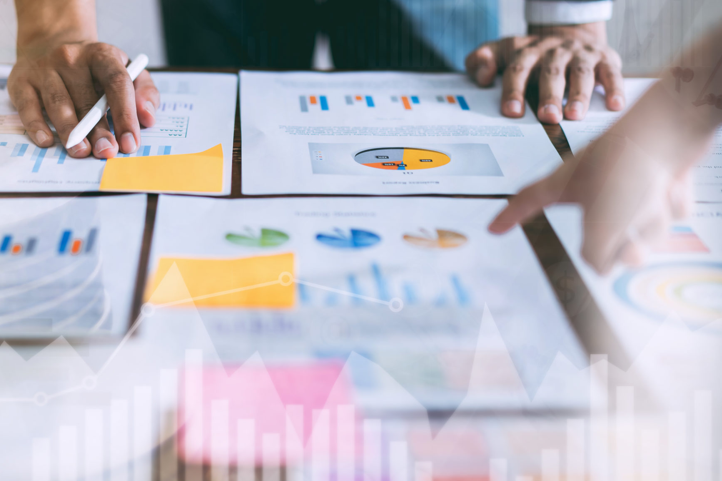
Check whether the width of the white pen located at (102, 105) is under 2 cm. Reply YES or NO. YES
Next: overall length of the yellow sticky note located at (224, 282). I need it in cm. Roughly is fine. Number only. 7
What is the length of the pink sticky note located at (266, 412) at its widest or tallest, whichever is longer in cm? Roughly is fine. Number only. 7
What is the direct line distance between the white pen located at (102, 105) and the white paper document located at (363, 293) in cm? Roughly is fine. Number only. 27
